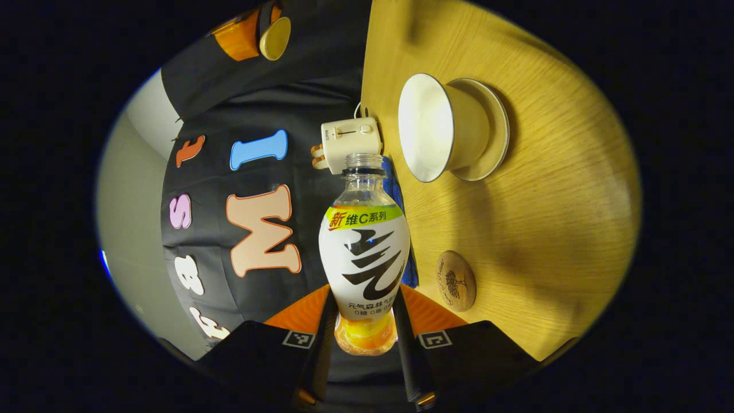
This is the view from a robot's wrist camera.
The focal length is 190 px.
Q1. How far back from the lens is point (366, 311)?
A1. 102mm

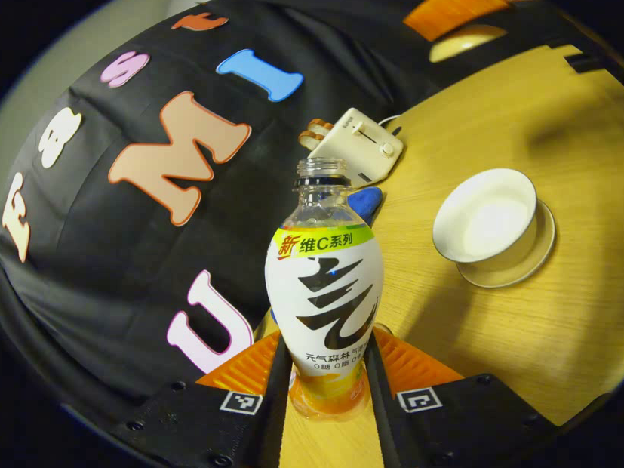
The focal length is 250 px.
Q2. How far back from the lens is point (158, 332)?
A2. 560mm

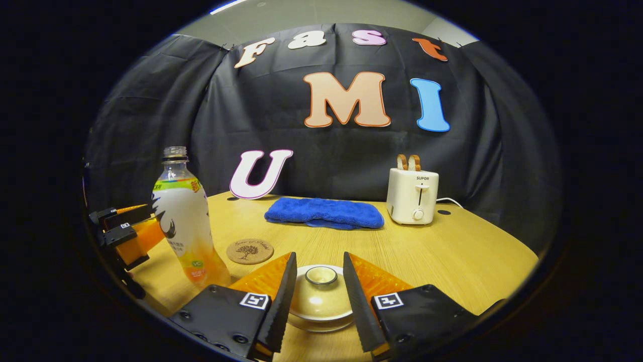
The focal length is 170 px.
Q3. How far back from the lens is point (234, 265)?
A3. 214mm

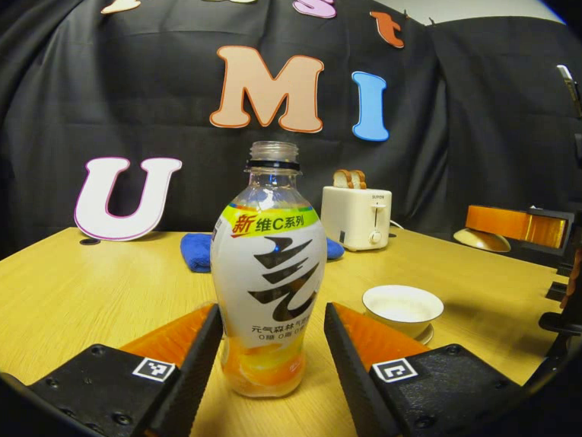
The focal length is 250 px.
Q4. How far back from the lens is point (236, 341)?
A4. 134mm

